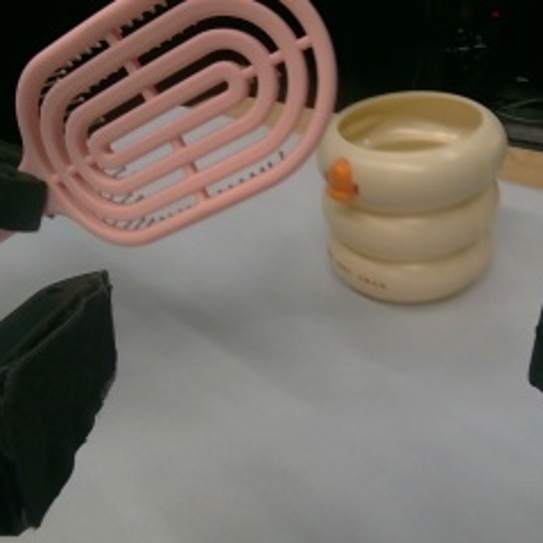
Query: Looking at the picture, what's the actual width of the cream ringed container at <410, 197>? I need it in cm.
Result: 9.2 cm
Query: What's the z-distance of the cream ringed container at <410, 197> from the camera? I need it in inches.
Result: 9.6 in
